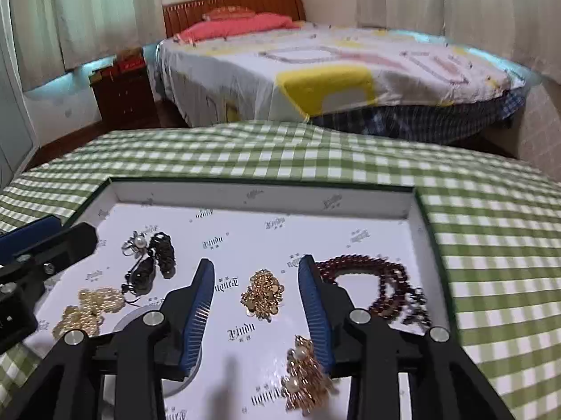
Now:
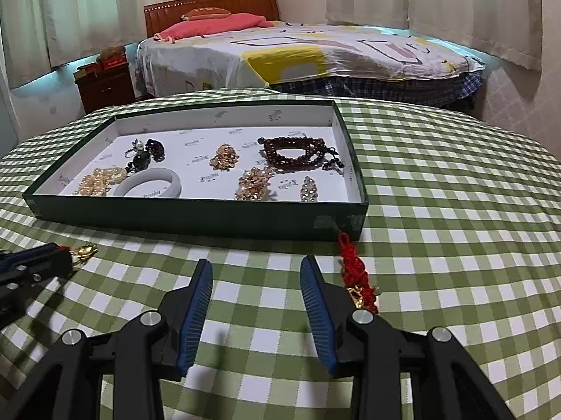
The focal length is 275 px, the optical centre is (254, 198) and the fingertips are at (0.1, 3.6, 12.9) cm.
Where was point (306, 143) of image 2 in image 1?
[380, 268]
